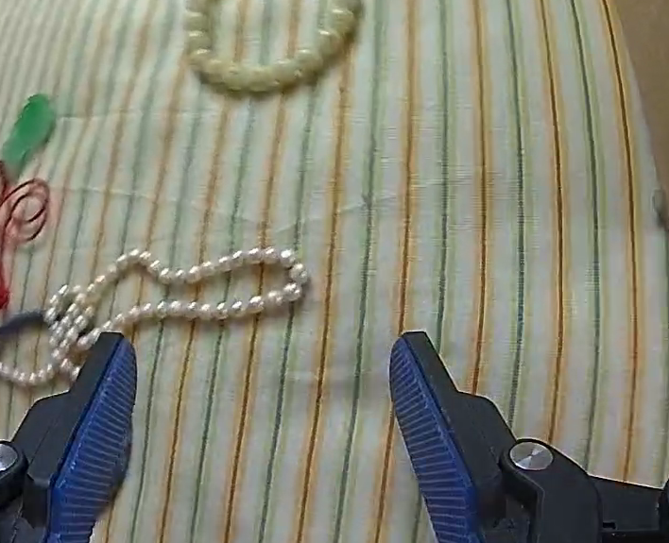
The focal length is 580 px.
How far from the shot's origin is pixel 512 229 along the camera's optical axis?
13.4 cm

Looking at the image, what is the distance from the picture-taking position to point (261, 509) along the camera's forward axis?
0.451 feet

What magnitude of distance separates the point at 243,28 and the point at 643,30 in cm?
11.7

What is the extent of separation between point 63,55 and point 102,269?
0.291ft

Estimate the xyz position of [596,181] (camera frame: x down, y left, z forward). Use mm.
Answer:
(-20, -64, 129)

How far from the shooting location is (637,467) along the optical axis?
0.114m

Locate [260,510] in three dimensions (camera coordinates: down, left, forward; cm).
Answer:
(6.1, 1.7, 13.7)

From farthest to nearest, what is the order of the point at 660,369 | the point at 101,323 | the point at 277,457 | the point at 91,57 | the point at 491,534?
1. the point at 91,57
2. the point at 101,323
3. the point at 277,457
4. the point at 660,369
5. the point at 491,534

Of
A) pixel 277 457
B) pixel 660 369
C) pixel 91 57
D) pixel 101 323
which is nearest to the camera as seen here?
pixel 660 369

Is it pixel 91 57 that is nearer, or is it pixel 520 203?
pixel 520 203

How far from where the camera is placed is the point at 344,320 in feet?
0.465

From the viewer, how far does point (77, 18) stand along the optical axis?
0.191 meters

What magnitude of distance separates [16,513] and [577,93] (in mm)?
147

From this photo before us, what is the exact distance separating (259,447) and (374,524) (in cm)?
3.5

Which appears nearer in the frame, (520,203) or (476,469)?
(476,469)

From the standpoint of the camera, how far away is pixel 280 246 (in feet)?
0.491

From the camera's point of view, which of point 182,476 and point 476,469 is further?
point 182,476

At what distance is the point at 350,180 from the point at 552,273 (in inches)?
2.19

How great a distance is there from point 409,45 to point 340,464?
0.359 ft

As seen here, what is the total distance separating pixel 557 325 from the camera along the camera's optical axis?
12.7 centimetres

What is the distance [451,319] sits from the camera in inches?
5.29

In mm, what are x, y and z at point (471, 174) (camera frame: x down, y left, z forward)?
(-23, -34, 139)

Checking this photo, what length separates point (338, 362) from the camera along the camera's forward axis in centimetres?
14.0
